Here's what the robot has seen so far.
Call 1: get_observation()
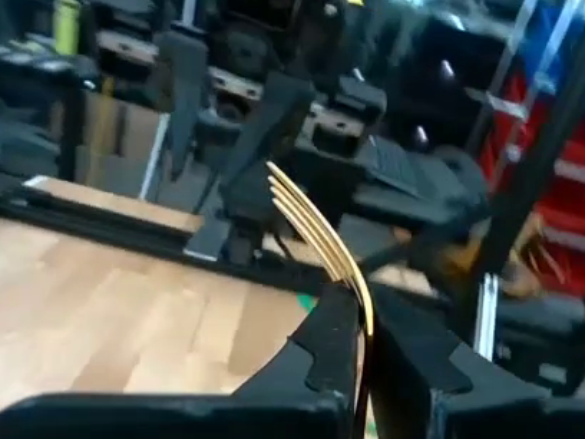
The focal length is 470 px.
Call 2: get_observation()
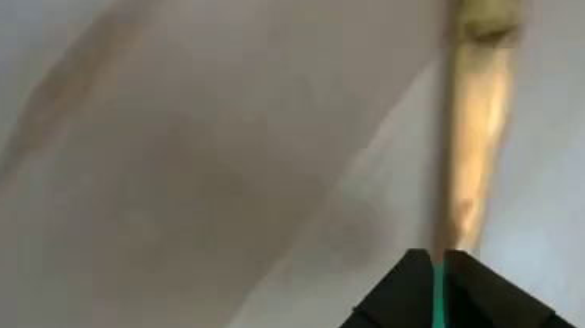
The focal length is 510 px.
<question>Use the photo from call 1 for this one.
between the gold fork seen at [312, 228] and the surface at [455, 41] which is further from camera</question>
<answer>the surface at [455, 41]</answer>
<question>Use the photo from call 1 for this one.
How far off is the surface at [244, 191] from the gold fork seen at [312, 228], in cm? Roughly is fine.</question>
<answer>That's roughly 54 cm.</answer>
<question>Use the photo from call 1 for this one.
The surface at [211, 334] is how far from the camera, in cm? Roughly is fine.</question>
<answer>The camera is 58 cm from the surface at [211, 334].</answer>
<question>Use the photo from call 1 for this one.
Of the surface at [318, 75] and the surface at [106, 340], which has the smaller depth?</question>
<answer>The closer one is the surface at [318, 75].</answer>
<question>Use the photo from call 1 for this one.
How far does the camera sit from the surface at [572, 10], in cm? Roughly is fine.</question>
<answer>Looks like 186 cm.</answer>
